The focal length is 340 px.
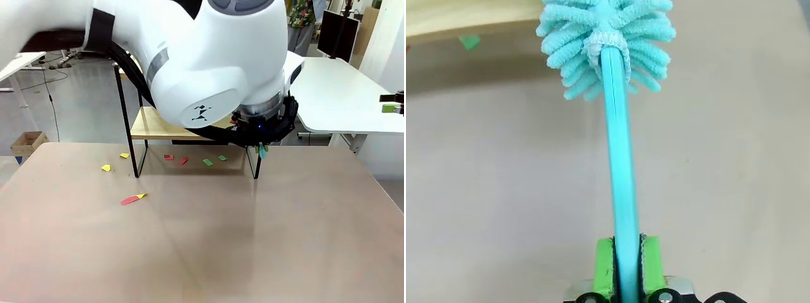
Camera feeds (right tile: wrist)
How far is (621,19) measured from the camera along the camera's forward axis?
0.482 feet

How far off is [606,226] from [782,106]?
321 millimetres

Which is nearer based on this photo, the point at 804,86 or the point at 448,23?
the point at 448,23

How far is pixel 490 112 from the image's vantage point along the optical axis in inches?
15.22

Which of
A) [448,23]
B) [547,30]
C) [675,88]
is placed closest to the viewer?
[547,30]

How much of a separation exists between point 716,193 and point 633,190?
0.32m

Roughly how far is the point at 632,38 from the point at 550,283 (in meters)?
0.30

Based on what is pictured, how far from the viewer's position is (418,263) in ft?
1.11

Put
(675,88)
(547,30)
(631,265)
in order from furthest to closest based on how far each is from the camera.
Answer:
(675,88) → (547,30) → (631,265)

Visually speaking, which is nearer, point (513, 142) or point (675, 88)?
point (513, 142)

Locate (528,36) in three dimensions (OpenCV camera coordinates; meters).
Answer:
(-0.101, -0.148, 0.413)

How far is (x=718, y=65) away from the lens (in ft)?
1.51

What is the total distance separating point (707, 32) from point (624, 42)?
14.75 inches

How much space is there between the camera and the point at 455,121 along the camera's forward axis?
0.38 m

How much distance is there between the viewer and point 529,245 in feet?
1.21

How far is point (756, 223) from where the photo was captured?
430 mm

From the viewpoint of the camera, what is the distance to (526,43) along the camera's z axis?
1.347ft

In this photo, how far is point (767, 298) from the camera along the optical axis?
415 millimetres

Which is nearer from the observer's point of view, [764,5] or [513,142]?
[513,142]

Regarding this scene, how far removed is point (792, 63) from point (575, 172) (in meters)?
0.40

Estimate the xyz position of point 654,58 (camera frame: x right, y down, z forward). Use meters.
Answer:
(0.022, -0.045, 0.161)

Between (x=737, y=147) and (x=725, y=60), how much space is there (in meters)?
0.13

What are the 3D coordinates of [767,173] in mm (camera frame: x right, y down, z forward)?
(224, 30, 447)
